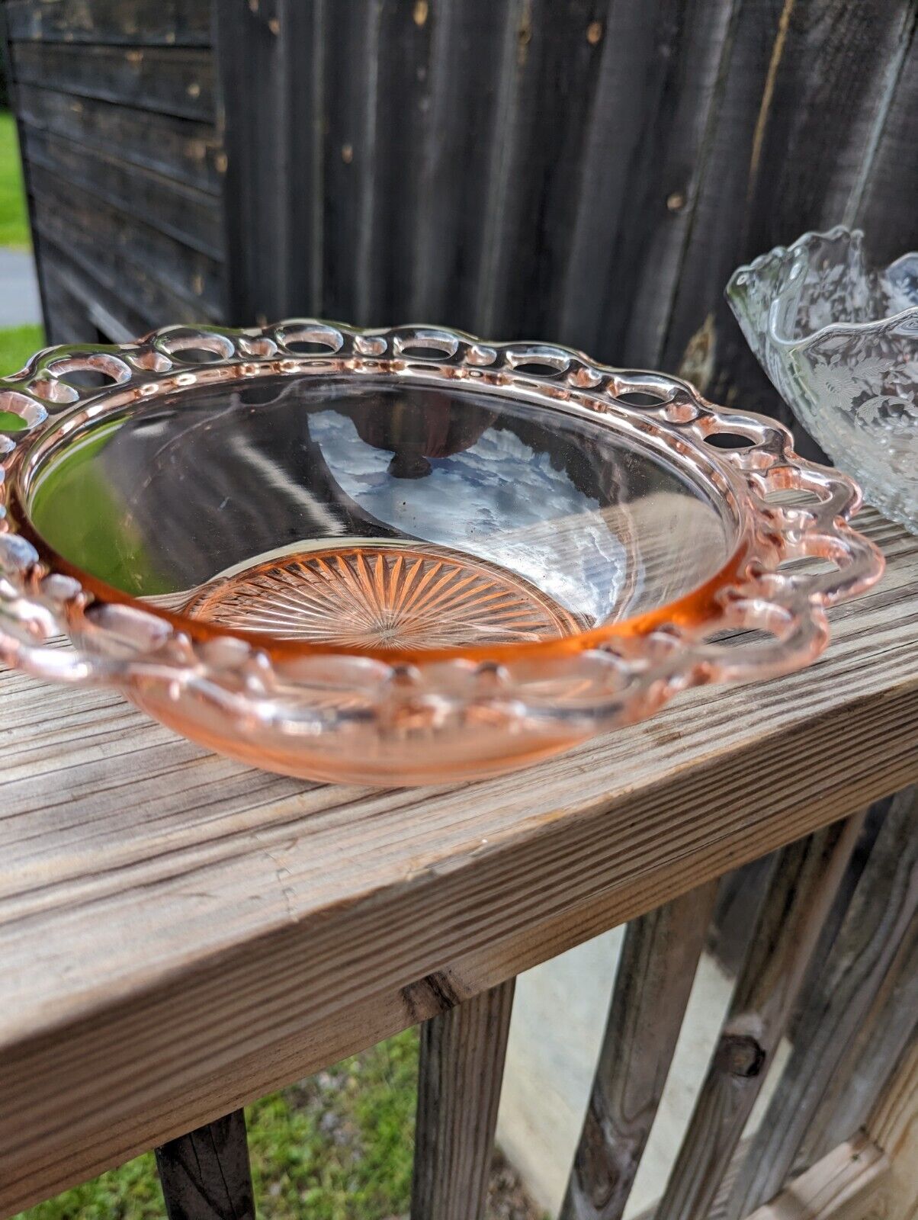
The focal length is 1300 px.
Estimate the physical length of the bowl interior at column 376, row 510 from the picture. (in millimeters) Number only.

190

Tell me how far into the scene the bowl interior at column 376, row 510 sits, measured from the camera. (in millimeters) Number only.

359

